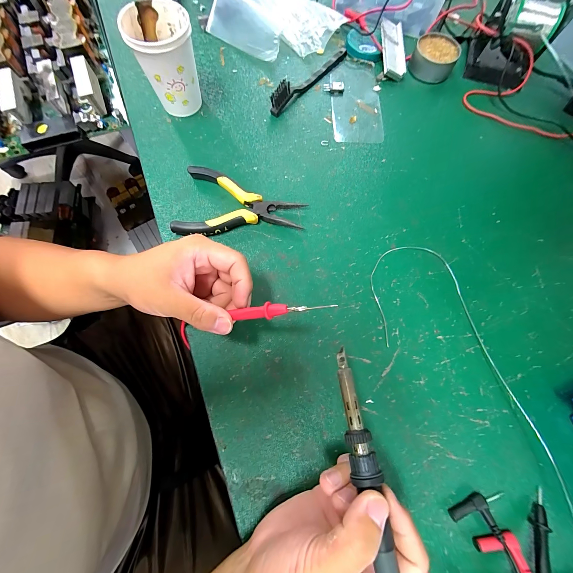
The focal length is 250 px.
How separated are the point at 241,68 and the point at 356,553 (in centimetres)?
54.4

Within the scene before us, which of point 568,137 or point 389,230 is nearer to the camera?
point 389,230

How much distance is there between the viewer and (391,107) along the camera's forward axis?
0.371 m

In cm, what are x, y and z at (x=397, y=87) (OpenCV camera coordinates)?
(16.9, -30.2, 38.4)

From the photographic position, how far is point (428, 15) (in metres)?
0.421

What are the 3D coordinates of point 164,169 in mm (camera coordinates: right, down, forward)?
(-155, -150, 323)

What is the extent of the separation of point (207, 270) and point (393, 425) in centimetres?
23.4

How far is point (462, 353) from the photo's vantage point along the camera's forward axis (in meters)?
0.272

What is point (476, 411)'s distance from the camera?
0.255 meters

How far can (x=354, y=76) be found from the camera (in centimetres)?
38.3

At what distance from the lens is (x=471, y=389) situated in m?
0.261

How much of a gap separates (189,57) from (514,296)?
1.516 ft

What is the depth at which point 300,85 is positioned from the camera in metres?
0.364

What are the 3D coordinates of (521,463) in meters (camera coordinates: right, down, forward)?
(0.227, 0.171, 0.244)

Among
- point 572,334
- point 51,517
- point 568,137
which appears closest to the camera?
point 51,517

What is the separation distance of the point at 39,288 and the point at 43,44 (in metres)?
0.337

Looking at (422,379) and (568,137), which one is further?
(568,137)

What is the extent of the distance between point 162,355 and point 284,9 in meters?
0.614

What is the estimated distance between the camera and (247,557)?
0.188m

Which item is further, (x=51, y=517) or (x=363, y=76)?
(x=363, y=76)

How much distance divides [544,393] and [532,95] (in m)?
0.431

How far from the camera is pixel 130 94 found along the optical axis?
1.174ft

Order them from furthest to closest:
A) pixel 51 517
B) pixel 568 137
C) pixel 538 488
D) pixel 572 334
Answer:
pixel 568 137
pixel 572 334
pixel 538 488
pixel 51 517
